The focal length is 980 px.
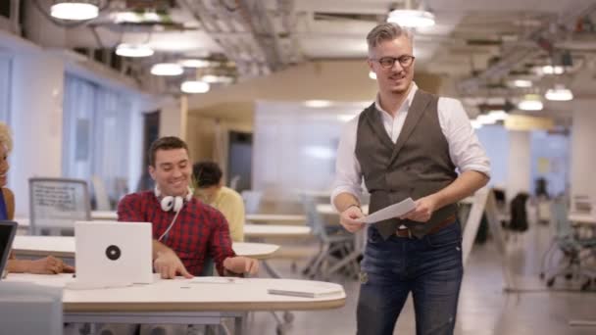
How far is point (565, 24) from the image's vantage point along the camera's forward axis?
12945mm

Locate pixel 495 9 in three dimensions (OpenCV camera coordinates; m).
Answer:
(2.53, -2.02, 12.55)

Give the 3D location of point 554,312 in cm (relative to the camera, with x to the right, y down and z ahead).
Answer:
(238, 135, 912)

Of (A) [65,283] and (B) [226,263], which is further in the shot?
(B) [226,263]

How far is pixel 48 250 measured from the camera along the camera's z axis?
4.83 meters

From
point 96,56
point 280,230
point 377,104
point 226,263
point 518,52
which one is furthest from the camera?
point 96,56

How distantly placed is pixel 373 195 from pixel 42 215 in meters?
4.48

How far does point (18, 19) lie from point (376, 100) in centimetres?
1159

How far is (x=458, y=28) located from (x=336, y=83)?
345 cm

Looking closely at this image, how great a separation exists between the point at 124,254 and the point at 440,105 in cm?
121

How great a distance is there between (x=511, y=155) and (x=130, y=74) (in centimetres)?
1559

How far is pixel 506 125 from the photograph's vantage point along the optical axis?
27688 mm

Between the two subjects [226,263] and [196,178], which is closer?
[226,263]

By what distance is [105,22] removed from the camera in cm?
1375

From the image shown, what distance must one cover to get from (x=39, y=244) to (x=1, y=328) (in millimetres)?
2772

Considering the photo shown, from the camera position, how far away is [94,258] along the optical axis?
11.1ft

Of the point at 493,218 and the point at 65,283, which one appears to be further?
the point at 493,218

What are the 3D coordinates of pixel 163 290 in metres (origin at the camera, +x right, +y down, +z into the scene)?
(-0.46, 0.42, 3.36)

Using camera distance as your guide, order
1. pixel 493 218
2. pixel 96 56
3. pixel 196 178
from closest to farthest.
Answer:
pixel 196 178 → pixel 493 218 → pixel 96 56

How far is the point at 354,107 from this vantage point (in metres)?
17.8

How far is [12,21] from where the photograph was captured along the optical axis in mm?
13500

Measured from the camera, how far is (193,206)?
4324mm

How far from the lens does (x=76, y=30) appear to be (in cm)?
1512
